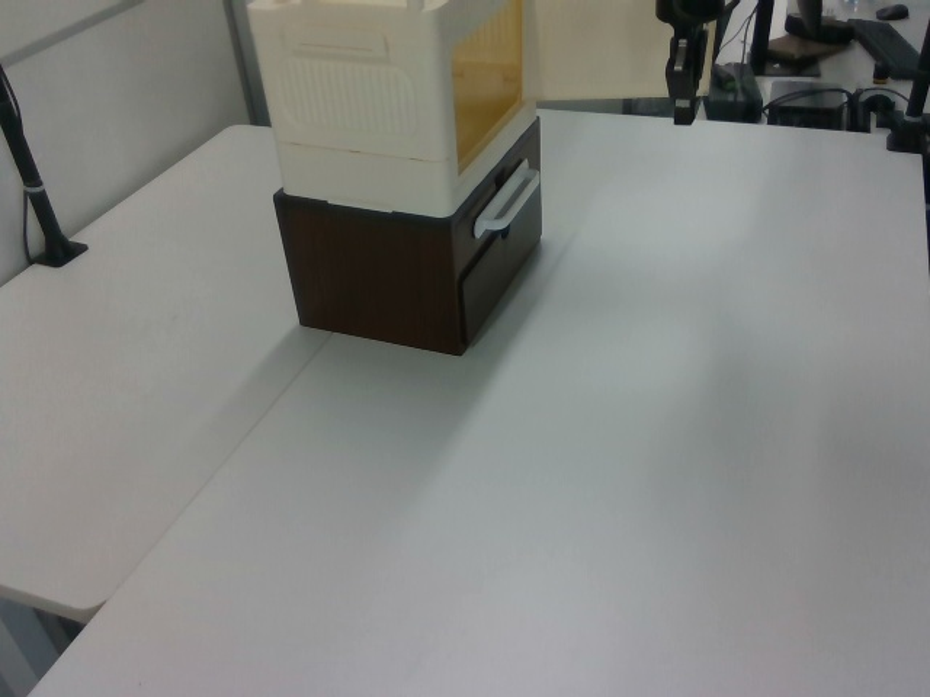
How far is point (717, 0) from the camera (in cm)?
95.2
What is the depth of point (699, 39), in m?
0.988
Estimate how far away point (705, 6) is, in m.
0.950
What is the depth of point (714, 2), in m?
0.951
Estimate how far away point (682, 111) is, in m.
1.049
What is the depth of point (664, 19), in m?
0.974
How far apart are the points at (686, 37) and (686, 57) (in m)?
0.027
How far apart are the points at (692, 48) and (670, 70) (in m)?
0.034
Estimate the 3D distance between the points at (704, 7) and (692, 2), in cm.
1.5
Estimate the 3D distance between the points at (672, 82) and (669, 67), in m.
0.024
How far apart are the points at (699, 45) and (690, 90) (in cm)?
4.9
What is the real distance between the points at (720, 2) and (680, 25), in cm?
4.7
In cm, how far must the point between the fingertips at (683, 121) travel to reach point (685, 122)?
0.7
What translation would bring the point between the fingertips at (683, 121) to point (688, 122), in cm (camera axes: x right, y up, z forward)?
0.3, -0.4, -0.8
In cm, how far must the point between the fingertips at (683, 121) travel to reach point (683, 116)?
1.6
